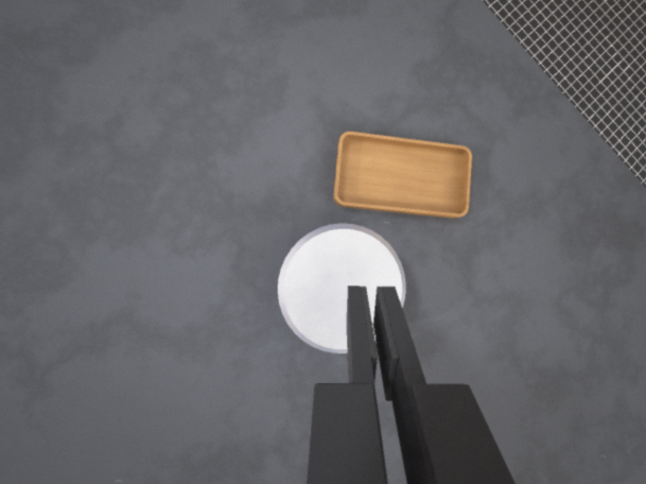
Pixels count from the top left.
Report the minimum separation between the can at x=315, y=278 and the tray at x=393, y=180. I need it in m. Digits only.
0.015
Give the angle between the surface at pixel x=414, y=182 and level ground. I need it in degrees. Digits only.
0
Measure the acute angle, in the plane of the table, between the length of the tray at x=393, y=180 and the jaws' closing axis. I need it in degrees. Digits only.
4
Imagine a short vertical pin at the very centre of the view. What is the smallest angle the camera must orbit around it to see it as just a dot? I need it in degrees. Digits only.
2
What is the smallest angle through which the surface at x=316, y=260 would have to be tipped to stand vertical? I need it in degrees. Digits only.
90
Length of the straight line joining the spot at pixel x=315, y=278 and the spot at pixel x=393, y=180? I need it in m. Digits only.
0.100
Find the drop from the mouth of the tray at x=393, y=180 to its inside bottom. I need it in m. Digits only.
0.008
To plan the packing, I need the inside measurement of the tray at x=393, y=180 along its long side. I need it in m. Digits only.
0.101
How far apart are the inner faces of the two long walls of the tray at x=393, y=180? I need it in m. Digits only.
0.052
